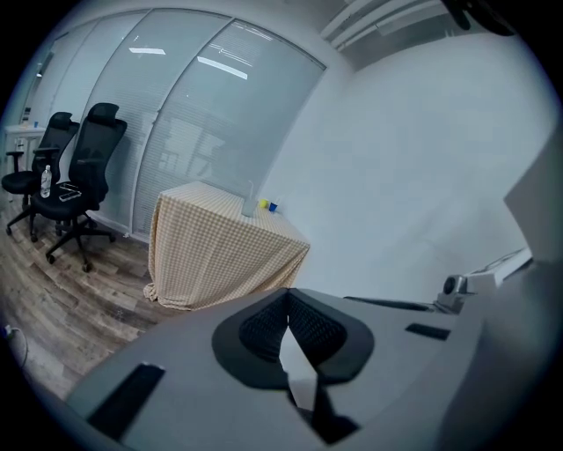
Which has the lower depth value, the cup located at x=248, y=205 or the surface at x=203, y=134?
The cup located at x=248, y=205.
which is nearer, the surface at x=320, y=114 or the surface at x=355, y=139
The surface at x=355, y=139.
Tell me if the surface at x=394, y=281 is beyond 200 mm from the camera. Yes or no?
Yes.
i need the depth for the surface at x=289, y=185
Give it in mm.
1228 mm.
Is the surface at x=238, y=183 in excess of 2000 mm from the lens? Yes or no?
No.
Taking depth into account, what's the distance between the surface at x=355, y=139 and the cup located at x=248, y=205, in mm?
692 mm.
